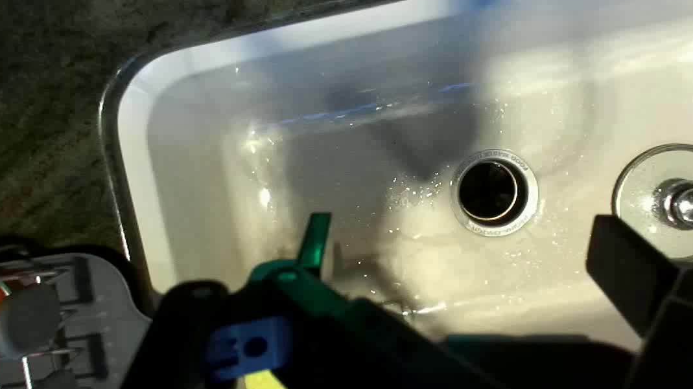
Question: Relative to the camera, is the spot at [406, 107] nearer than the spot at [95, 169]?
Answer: no

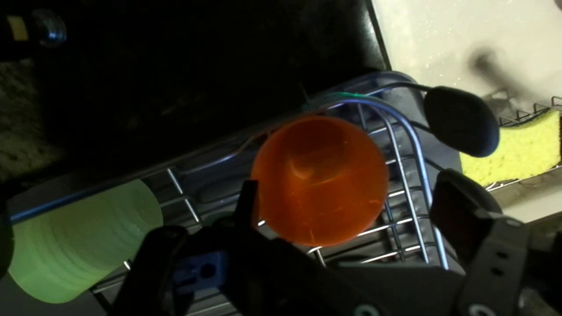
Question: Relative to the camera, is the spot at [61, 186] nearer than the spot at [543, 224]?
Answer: yes

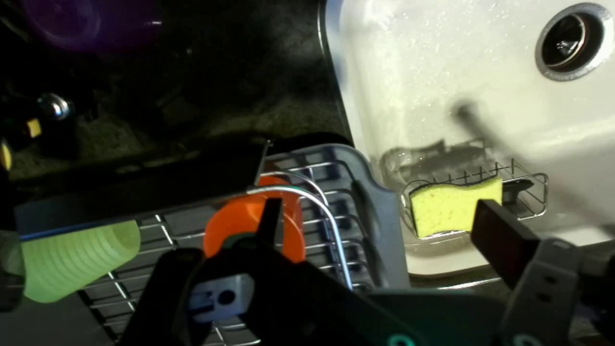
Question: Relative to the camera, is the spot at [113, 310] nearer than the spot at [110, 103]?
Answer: no

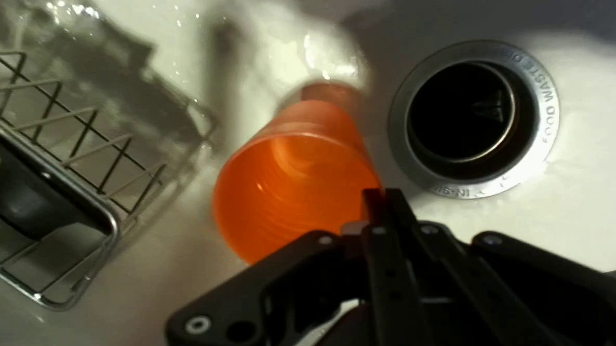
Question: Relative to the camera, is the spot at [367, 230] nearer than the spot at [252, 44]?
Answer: yes

